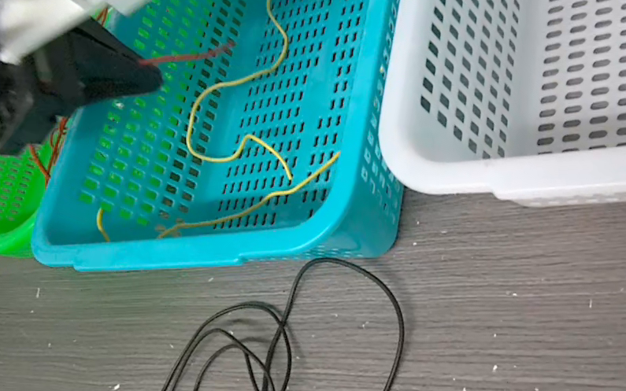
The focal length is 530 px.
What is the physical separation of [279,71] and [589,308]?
1.088 ft

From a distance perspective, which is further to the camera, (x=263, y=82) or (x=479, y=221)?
(x=263, y=82)

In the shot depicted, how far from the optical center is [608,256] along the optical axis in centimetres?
25.9

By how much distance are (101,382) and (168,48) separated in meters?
0.263

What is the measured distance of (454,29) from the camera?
11.37 inches

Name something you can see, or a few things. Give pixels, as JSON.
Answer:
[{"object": "black cables", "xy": [394, 348]}]

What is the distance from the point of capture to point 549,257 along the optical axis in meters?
0.282

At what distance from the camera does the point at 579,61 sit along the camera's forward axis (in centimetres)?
31.2

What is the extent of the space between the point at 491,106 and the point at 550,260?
92 mm

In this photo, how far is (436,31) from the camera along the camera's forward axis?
279mm

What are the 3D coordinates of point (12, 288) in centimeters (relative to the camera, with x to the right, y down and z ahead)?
(-29.9, 9.5, 63.4)

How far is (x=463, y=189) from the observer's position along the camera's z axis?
0.706 feet

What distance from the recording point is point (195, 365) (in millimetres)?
422

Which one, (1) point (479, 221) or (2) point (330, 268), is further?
(2) point (330, 268)

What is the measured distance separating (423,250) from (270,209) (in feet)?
0.451

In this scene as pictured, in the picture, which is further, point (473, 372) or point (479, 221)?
point (479, 221)

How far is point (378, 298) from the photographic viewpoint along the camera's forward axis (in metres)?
0.344

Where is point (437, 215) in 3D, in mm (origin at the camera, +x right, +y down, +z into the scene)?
(83, 13, 341)
